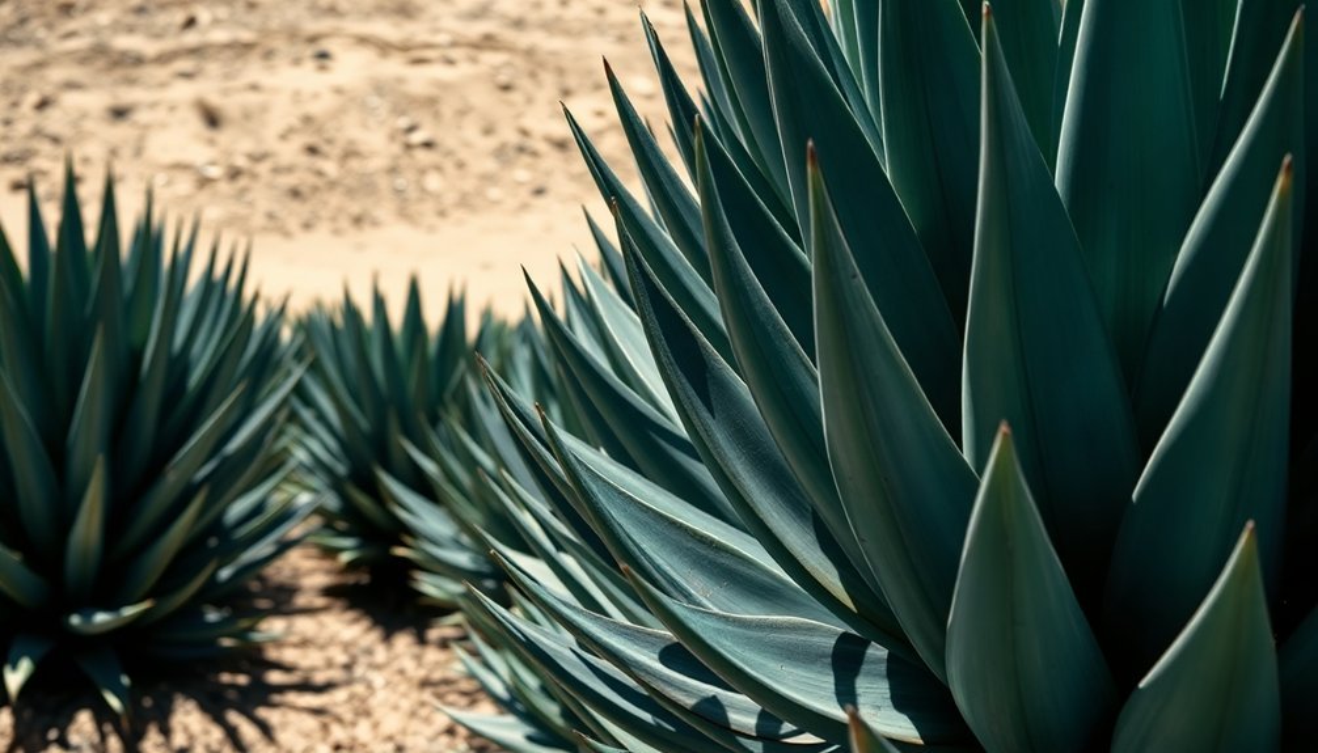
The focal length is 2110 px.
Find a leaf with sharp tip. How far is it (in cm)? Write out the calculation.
Location: (886, 447)
Opposite edges: (811, 170), (941, 676)
Apparent span = sqrt((941 - 811)**2 + (676 - 170)**2) = 522 px
Real span ~ 34.0 cm
Depth = focal length * real span / apparent span = 2110 * 34.0 / 522 = 137.4 cm
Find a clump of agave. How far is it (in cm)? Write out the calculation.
Location: (398, 439)
Opposite edges: (377, 291), (427, 599)
Apparent span = sqrt((427 - 377)**2 + (599 - 291)**2) = 312 px
Real span ~ 47.1 cm
Depth = focal length * real span / apparent span = 2110 * 47.1 / 312 = 318.5 cm
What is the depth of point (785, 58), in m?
1.475
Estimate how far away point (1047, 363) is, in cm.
139.0
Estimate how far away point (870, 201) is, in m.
1.469
